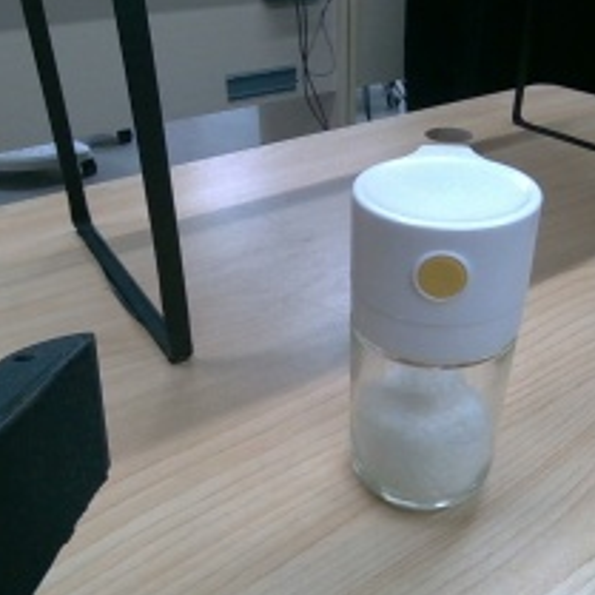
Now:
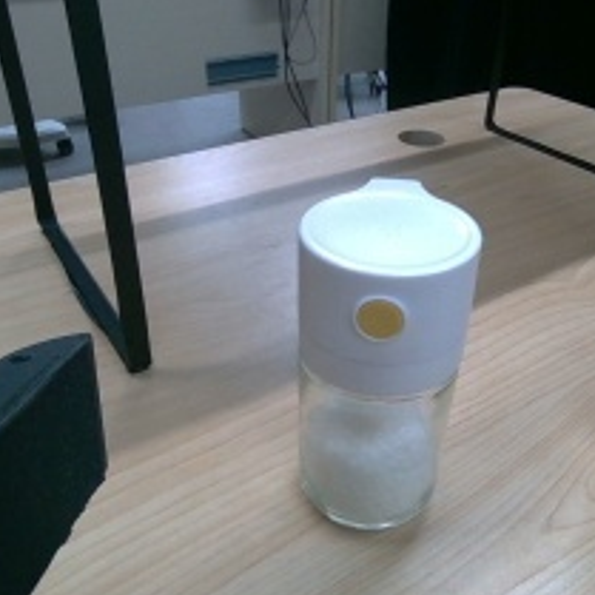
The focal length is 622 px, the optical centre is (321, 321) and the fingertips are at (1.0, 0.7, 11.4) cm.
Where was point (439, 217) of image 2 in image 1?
[495, 176]
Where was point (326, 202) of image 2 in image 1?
[376, 168]
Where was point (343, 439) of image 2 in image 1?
[399, 411]
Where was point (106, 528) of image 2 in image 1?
[154, 513]
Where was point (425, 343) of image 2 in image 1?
[488, 302]
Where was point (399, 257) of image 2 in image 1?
[460, 212]
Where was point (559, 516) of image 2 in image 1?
out of view
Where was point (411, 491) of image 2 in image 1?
[469, 467]
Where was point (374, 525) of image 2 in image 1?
[431, 504]
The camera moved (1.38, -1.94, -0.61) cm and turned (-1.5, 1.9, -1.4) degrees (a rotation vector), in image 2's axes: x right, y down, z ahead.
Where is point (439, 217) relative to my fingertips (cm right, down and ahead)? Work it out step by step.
Match in image 1: (495, 176)
Lens distortion: small
Without the rotation = (495, 176) rotated by (1.5, -1.9, 1.4) degrees = (478, 164)
Parallax in y = 164 - 217 = -53 px
Pixels from centre = 164 - 321 = -157 px
Depth = (focal length * move down - pixels from centre * move ahead) / parallax = (622 * (-1.94) - (-157) * (-0.61)) / (-53) = (-1206.68 - 95.77) / (-53) = -1302.45 / (-53) = 24.6 cm
Right of the camera = (x - centre x) * depth / focal length = (439 - 321) * 24.6 / 622 = 4.7 cm
Down from the camera = (y - centre y) * depth / focal length = (217 - 321) * 24.6 / 622 = -4.1 cm
From the fingertips = (right, down, depth) - fingertips = (4.7, -4.1, 24.6) - (1.0, 0.7, 11.4) = (3.7, -4.8, 13.2) cm
Between the fingers? no
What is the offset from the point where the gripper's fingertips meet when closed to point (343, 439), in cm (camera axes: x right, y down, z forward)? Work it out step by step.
Match in image 1: (399, 411)
Lens distortion: small
Without the rotation = (399, 411) rotated by (1.5, -1.9, 1.4) degrees = (376, 396)
Parallax in y = 396 - 439 = -43 px
Pixels from centre = 396 - 321 = 75 px
Depth = (focal length * move down - pixels from centre * move ahead) / parallax = (622 * (-1.94) - 75 * (-0.61)) / (-43) = (-1206.68 - (-45.75)) / (-43) = -1160.93 / (-43) = 27.0 cm
Right of the camera = (x - centre x) * depth / focal length = (343 - 321) * 27.0 / 622 = 1.0 cm
Down from the camera = (y - centre y) * depth / focal length = (439 - 321) * 27.0 / 622 = 5.1 cm
From the fingertips = (right, down, depth) - fingertips = (1.0, 5.1, 27.0) - (1.0, 0.7, 11.4) = (0.0, 4.4, 15.6) cm
Between the fingers? no
